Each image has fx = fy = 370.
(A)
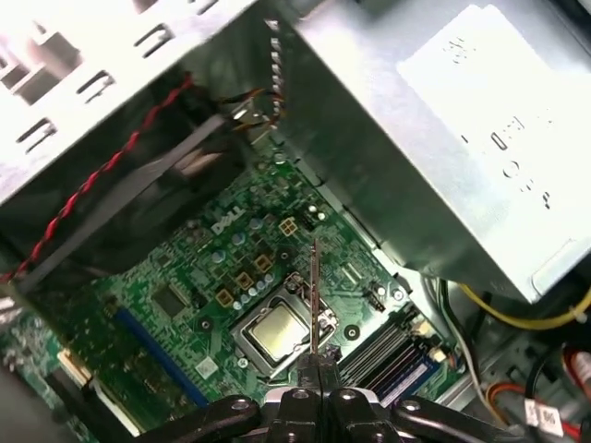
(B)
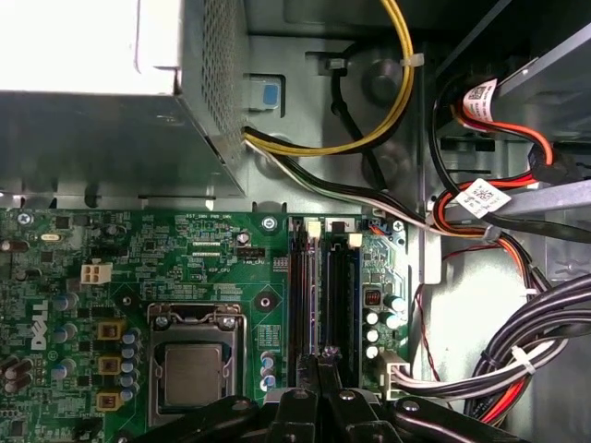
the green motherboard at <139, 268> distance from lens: 201 mm
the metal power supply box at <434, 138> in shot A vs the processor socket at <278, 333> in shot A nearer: The metal power supply box
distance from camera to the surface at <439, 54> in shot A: 129 mm
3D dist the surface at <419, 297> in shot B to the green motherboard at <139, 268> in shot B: 162 mm
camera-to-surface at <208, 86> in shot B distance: 92 mm
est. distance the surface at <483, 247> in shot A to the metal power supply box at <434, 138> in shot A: 42 mm
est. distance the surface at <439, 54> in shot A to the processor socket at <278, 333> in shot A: 201 mm
